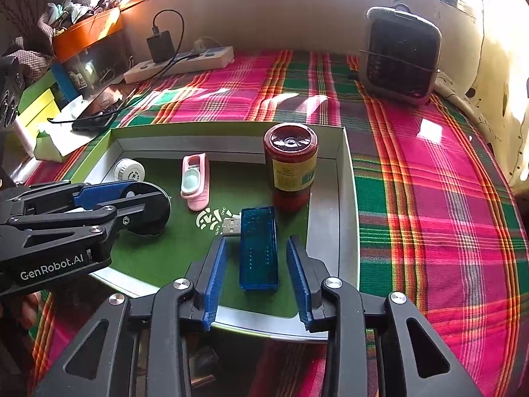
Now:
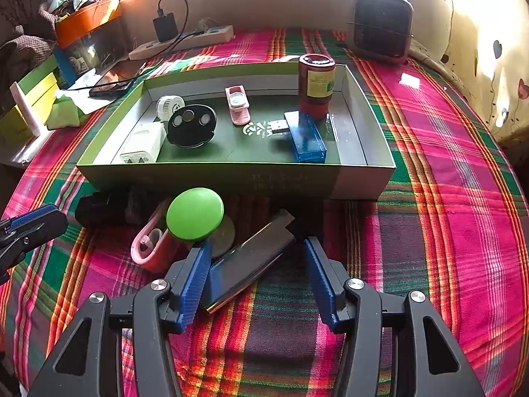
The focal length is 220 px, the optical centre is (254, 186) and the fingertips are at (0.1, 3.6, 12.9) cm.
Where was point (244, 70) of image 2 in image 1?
[215, 128]
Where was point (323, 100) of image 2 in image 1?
[297, 193]
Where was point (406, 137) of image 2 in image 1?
[408, 238]
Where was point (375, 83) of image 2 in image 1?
[386, 139]
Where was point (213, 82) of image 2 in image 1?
[179, 140]
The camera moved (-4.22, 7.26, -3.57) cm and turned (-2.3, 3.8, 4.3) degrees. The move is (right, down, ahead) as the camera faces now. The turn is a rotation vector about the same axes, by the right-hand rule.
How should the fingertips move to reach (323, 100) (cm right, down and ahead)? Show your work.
In image 1: (297, 193)
Lens distortion: too large to triangulate
Depth ~ 17.6 cm
Right of the camera ~ 6.1 cm
Down from the camera ~ -7.5 cm
Offset = (right, down, depth) - fingertips = (6.1, -7.5, 17.6) - (0.1, 3.6, 12.9) = (6.0, -11.1, 4.7) cm
Between the fingers? no
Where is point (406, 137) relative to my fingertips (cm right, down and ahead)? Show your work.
In image 1: (408, 238)
Lens distortion: too large to triangulate
Depth ~ 17.5 cm
Right of the camera ~ 15.0 cm
Down from the camera ~ -4.8 cm
Offset = (right, down, depth) - fingertips = (15.0, -4.8, 17.5) - (0.1, 3.6, 12.9) = (14.9, -8.4, 4.6) cm
Between the fingers? no
